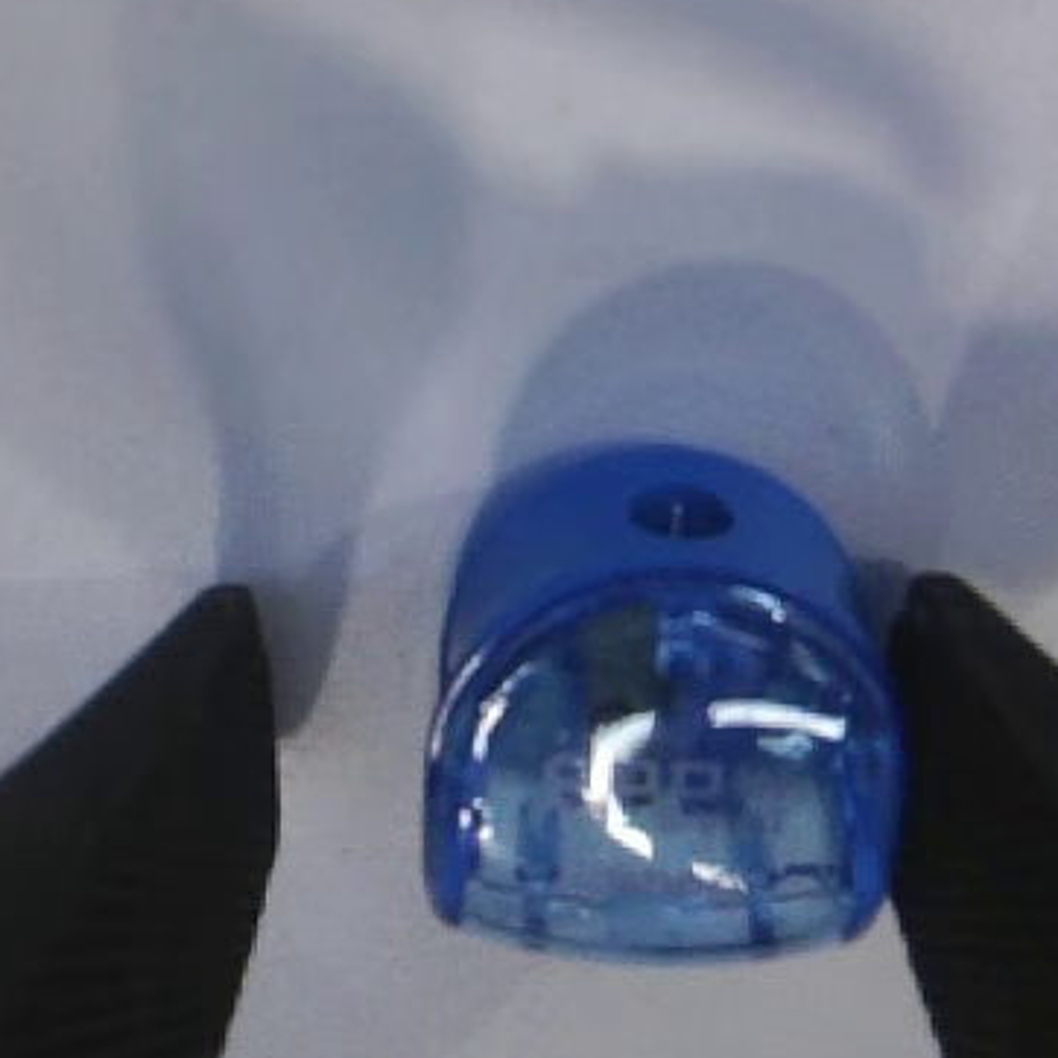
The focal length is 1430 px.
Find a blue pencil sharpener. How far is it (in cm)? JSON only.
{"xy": [664, 749], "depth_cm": 10.7}
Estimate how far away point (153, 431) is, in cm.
11.8
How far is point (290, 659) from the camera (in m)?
0.127
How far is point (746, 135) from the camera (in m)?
0.108
